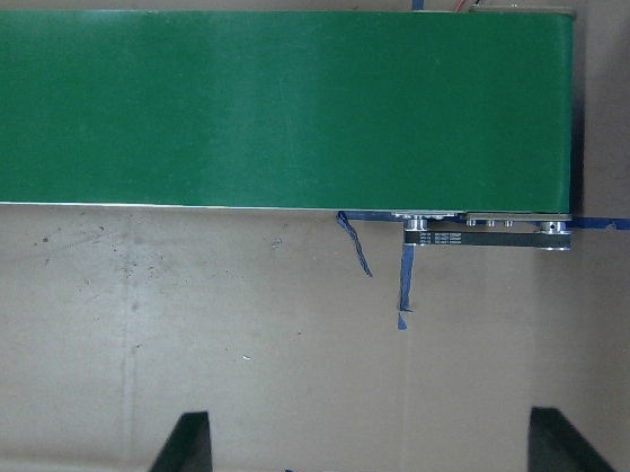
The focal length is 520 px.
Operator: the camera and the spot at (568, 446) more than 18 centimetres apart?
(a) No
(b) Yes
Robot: a
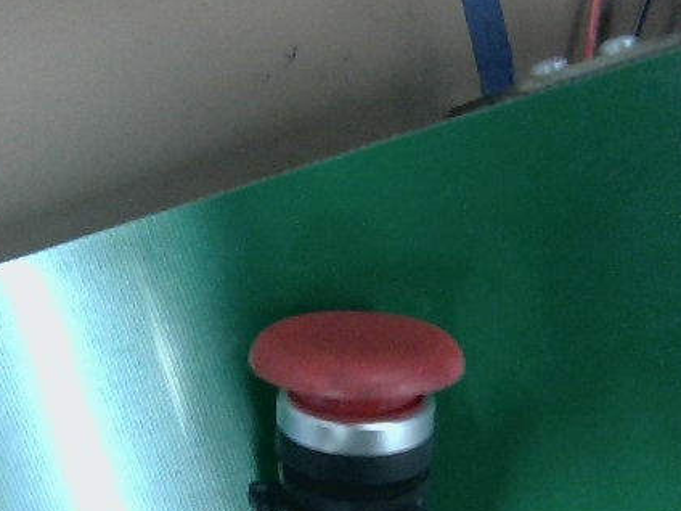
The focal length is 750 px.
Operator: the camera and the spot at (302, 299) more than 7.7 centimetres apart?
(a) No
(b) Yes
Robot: b
